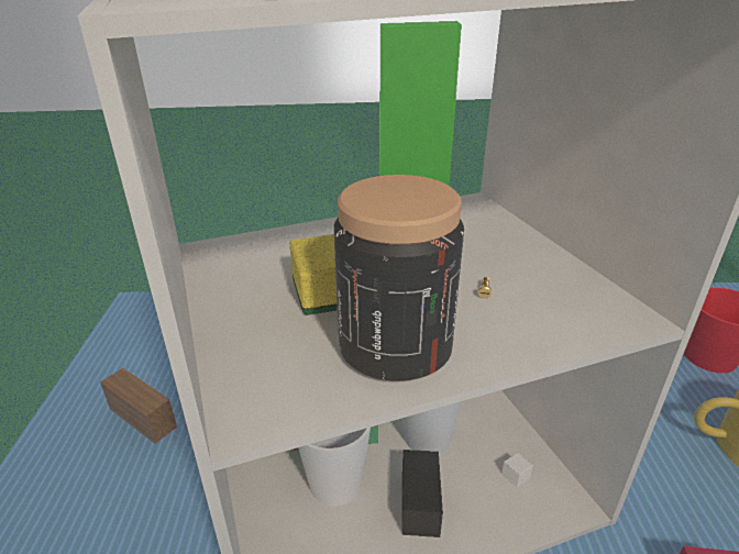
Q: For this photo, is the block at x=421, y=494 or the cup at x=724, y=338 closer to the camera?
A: That would be the block.
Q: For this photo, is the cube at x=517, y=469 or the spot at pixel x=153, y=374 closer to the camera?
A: That would be the cube at x=517, y=469.
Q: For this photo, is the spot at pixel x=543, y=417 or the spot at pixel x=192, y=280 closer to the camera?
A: That would be the spot at pixel x=192, y=280.
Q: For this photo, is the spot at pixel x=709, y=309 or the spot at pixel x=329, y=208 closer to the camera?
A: That would be the spot at pixel x=709, y=309.
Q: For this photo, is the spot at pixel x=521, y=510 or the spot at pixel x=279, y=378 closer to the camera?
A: That would be the spot at pixel x=279, y=378.
